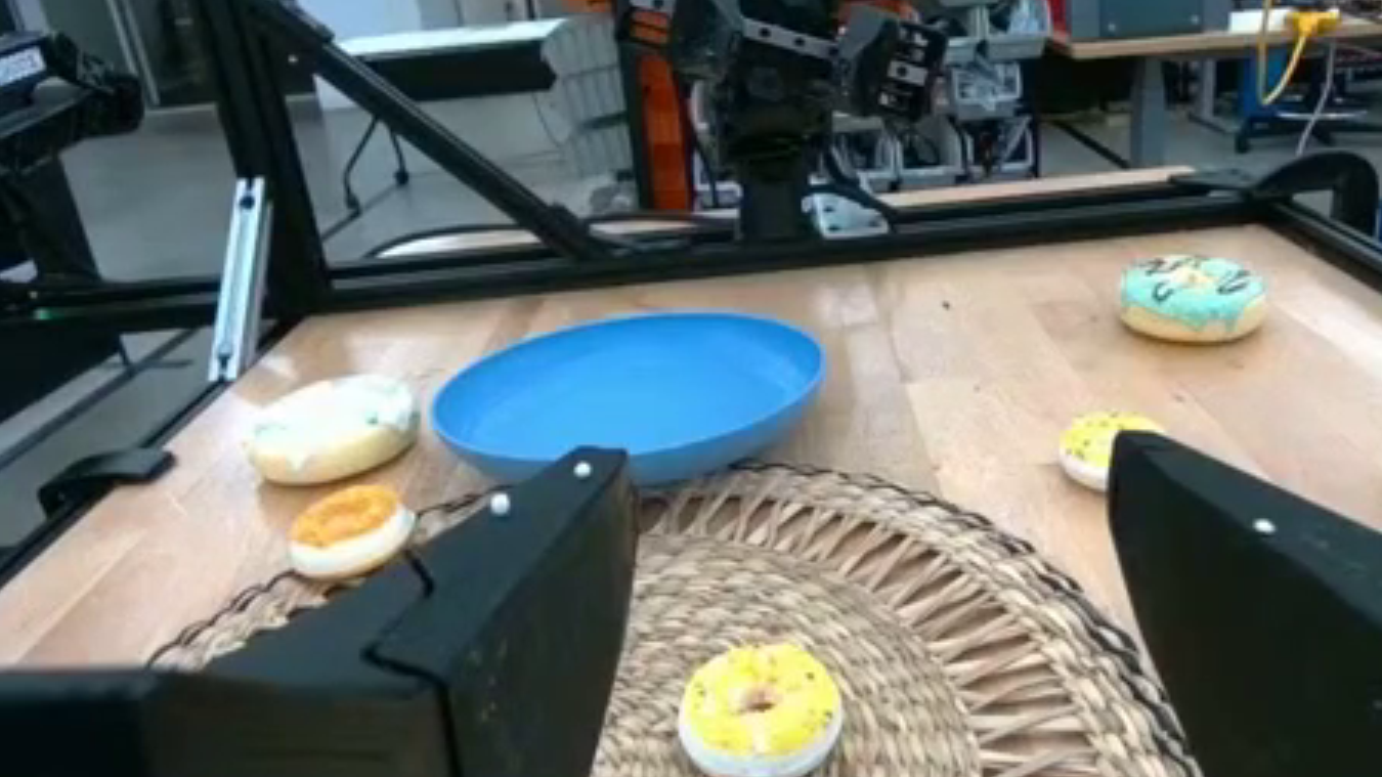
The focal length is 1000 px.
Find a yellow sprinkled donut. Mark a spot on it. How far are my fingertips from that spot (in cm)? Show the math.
Where the fingertips would meet: pixel (880, 474), depth ≈ 10.9 cm
Yellow sprinkled donut: pixel (760, 698), depth ≈ 29.0 cm
Forward = object depth − fingertip depth = 29.0 − 10.9 = 18.1 cm
Right of the fingertips ≈ -1.7 cm
Down from the fingertips ≈ 9.6 cm
Distance = √(forward² + right² + down²) = √(18.1² + (-1.7)² + 9.6²) = 20.6 cm
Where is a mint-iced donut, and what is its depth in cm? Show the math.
Position in the image: (1190, 296)
Edge pixels: (1122, 299), (1263, 299)
Span in pixels = 1263 − 1122 = 141 px
Actual span ≈ 7.4 cm
Distance from the camera = focal length × actual span ÷ span in pixels = 1000 × 7.4 ÷ 141 = 52.5 cm
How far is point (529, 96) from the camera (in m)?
2.588
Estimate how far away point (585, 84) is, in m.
2.614
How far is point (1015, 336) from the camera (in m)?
0.585
